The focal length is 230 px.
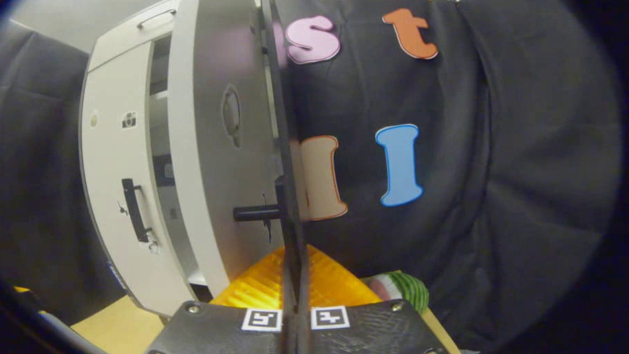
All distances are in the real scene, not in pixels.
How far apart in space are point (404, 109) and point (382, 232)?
0.538 metres

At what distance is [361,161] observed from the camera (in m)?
0.764

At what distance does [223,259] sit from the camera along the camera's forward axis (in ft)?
0.350

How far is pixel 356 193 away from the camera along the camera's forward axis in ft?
2.598

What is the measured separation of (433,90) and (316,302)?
87.5cm

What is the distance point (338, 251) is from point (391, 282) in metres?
0.269

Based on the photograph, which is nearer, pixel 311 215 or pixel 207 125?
pixel 207 125

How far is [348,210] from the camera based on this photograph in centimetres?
80.8

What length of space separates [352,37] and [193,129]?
83.3 centimetres

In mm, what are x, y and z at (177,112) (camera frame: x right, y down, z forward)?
(-70, -36, 92)

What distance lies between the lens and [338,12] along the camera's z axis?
2.134ft

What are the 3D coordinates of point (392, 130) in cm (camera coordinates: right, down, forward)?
(28.2, -18.1, 73.7)

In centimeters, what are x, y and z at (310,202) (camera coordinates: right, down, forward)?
(-1.3, 10.6, 79.2)

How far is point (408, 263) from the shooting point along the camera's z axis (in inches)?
34.29

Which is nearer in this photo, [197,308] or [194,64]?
[197,308]

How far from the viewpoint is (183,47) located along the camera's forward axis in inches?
3.41

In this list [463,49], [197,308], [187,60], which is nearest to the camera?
[197,308]

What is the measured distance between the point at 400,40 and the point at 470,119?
0.446 metres

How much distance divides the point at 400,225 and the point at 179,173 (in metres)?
0.865

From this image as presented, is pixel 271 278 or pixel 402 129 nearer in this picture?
pixel 271 278

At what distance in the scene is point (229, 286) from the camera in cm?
9.8

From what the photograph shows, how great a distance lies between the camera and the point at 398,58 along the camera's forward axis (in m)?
0.678

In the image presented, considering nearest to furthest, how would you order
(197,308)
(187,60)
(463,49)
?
(197,308) → (187,60) → (463,49)
